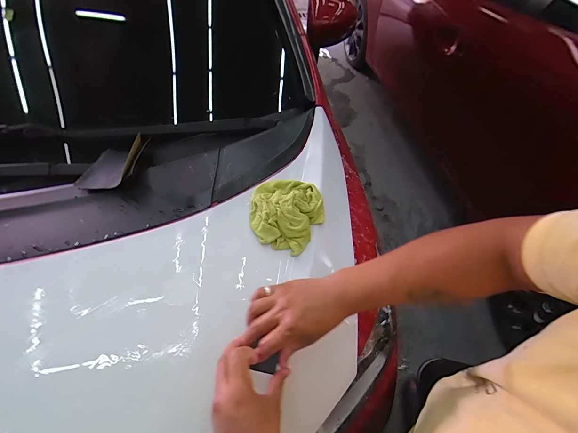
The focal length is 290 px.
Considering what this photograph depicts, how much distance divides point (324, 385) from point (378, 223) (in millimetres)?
1381

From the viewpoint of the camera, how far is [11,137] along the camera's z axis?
60.6cm

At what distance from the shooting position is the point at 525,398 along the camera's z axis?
0.878 ft

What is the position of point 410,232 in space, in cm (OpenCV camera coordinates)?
(74.5, 9.9, 180.6)

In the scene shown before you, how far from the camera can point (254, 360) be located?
389 millimetres

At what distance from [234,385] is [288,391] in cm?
20.9

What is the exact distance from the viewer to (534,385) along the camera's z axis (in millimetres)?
265

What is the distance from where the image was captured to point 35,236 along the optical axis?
51.7 centimetres

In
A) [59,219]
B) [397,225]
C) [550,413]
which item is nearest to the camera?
[550,413]

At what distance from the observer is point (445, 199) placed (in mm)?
1929

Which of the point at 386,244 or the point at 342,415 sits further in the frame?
the point at 386,244

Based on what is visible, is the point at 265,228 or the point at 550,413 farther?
the point at 265,228

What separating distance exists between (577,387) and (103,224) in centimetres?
65.0

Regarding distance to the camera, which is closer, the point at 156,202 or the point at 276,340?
the point at 276,340

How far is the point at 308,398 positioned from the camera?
1.676 feet

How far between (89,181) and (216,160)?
0.240 metres

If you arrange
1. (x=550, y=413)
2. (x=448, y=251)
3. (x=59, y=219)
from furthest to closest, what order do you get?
1. (x=59, y=219)
2. (x=448, y=251)
3. (x=550, y=413)

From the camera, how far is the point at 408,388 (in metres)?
1.158

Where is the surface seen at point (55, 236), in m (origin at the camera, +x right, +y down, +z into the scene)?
(-0.411, 0.035, 0.519)

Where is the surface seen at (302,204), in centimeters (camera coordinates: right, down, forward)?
(2.6, -2.2, 55.8)

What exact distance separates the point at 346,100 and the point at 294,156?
6.604ft

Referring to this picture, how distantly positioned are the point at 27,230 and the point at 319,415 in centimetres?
60.7

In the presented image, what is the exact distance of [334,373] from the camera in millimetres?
528
